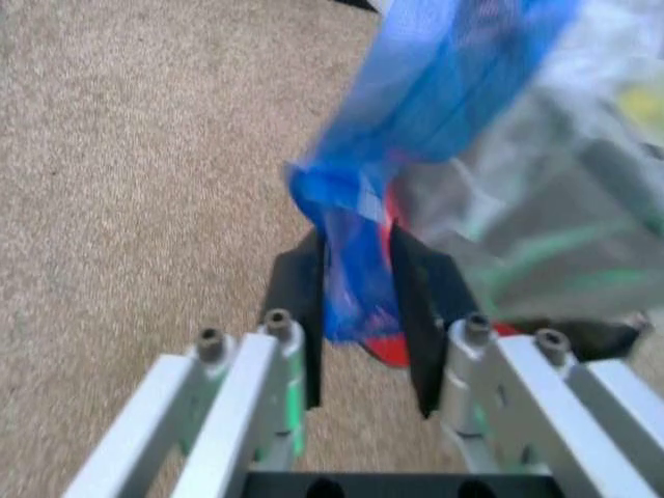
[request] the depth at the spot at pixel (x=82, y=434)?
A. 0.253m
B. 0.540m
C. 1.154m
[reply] A
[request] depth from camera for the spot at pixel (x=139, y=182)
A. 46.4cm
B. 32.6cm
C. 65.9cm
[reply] B
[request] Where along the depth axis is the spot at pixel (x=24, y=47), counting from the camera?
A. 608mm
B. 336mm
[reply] B
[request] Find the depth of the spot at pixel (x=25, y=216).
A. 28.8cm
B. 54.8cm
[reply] A
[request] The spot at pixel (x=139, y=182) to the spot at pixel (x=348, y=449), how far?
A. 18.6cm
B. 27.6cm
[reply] B
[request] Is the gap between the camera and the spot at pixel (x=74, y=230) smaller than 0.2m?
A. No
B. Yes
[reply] A
